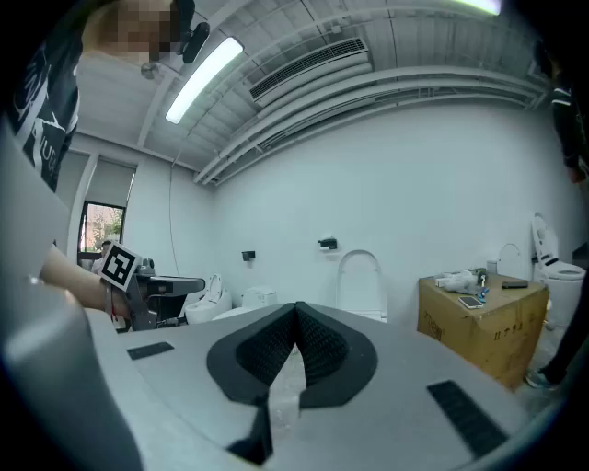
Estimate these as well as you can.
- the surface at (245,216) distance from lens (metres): 2.1
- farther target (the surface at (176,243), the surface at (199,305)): surface at (176,243)
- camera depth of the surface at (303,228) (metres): 1.6
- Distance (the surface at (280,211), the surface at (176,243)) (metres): 1.8
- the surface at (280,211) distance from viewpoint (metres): 1.7
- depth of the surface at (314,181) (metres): 1.5
